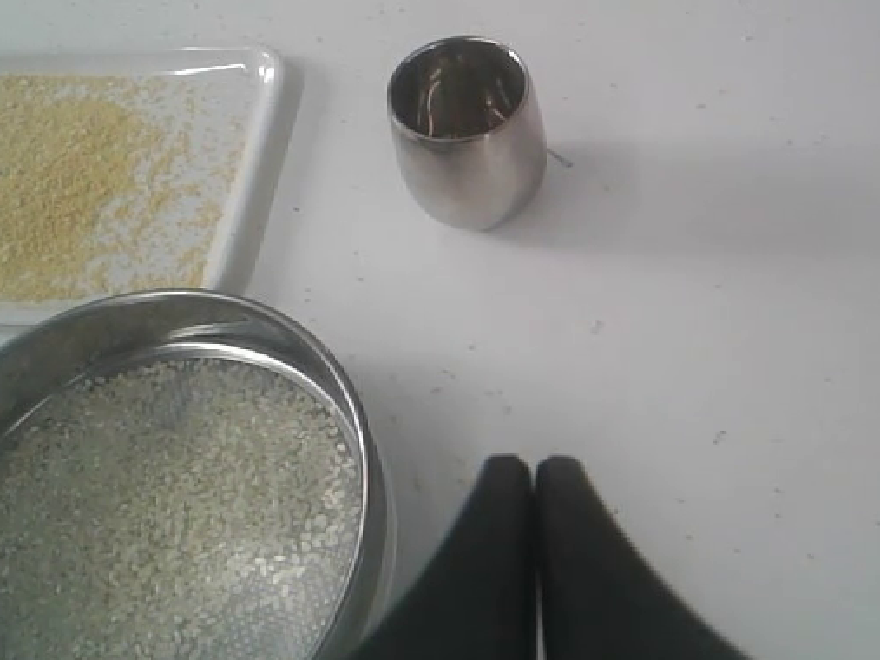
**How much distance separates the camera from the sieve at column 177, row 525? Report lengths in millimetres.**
331 mm.

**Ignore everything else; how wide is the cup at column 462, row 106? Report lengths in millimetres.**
69 mm.

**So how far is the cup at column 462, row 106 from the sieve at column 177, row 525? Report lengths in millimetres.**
238 mm.

